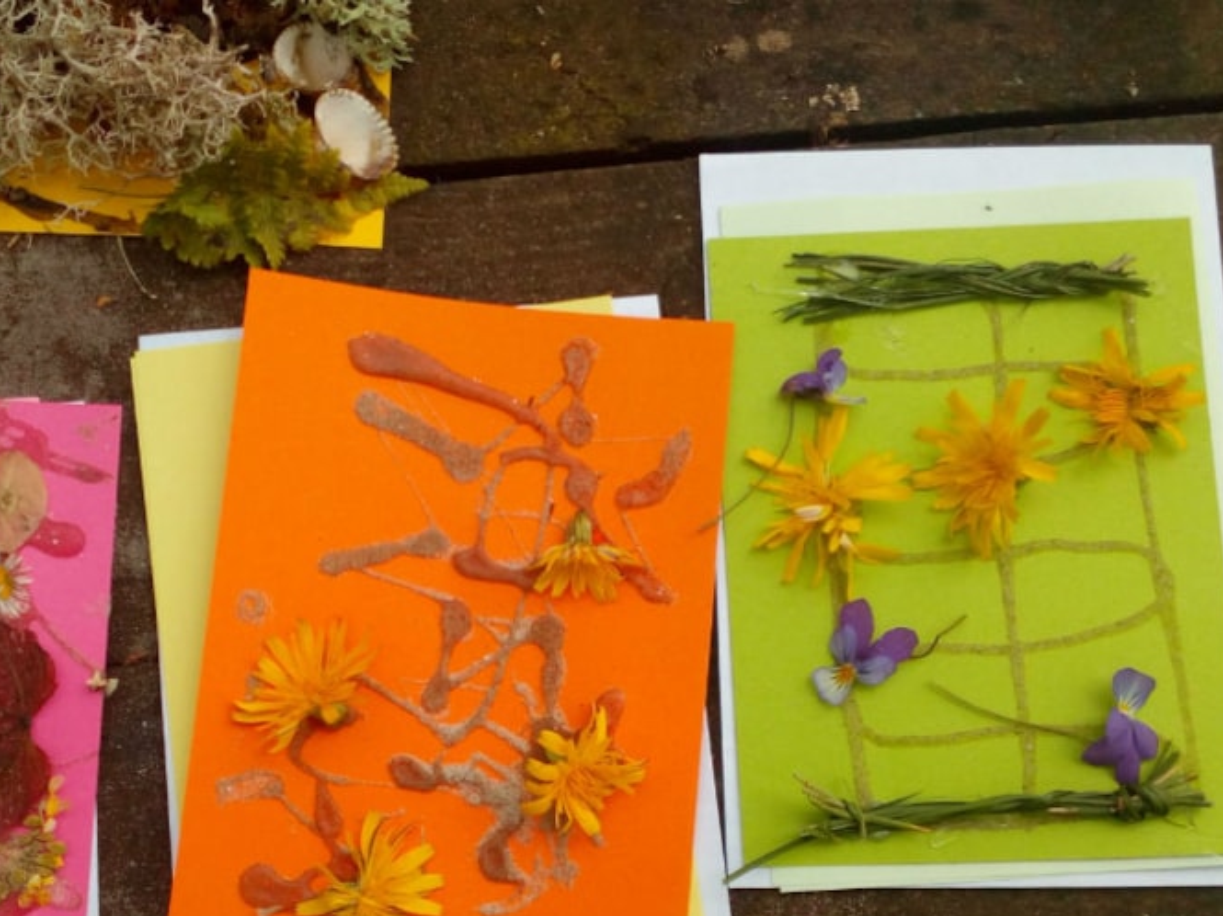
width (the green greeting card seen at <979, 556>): 0.15 m.
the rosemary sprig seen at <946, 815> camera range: 0.42 m.
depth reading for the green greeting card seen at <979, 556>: 0.43 m.
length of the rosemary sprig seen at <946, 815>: 0.14 m.
